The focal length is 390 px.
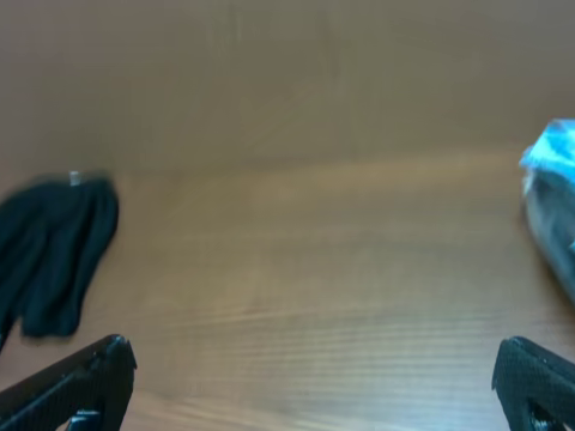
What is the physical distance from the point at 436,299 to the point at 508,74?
283 mm

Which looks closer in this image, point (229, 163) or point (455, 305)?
point (455, 305)

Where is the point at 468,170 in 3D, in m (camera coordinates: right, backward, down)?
(0.250, -0.516, -0.062)

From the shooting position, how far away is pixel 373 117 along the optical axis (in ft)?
1.75

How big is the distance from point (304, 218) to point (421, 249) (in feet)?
0.56

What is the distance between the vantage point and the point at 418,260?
45.1cm

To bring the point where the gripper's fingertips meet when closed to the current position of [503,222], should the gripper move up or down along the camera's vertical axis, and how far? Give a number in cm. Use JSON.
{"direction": "up", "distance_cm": 2.6}

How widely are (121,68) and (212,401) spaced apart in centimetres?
44.7

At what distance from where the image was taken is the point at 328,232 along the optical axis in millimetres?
522

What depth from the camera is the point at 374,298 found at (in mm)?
437

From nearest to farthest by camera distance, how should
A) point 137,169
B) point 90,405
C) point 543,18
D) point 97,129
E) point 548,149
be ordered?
point 90,405
point 548,149
point 543,18
point 97,129
point 137,169

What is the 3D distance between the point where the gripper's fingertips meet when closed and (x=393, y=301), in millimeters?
357

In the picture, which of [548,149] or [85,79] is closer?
[548,149]

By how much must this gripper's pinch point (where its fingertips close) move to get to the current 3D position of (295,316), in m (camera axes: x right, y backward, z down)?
(0.004, -0.361, 0.084)

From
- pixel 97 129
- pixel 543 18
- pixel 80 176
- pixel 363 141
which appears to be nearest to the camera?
pixel 543 18

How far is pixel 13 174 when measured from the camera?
83.7 cm

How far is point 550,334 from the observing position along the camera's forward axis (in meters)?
0.35

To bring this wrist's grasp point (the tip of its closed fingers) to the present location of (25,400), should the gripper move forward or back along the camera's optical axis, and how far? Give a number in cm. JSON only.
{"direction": "back", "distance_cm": 3.0}

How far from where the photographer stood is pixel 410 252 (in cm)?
46.2

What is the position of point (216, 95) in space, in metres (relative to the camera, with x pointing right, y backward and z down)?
(-0.100, -0.556, -0.170)

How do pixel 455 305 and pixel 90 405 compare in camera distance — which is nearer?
pixel 90 405

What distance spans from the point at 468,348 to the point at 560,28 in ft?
1.16

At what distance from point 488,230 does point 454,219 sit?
0.135ft

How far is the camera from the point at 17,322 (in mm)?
594

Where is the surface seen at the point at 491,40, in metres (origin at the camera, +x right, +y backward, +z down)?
(0.230, -0.418, -0.197)

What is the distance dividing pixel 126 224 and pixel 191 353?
0.30m

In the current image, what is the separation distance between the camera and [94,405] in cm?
8.3
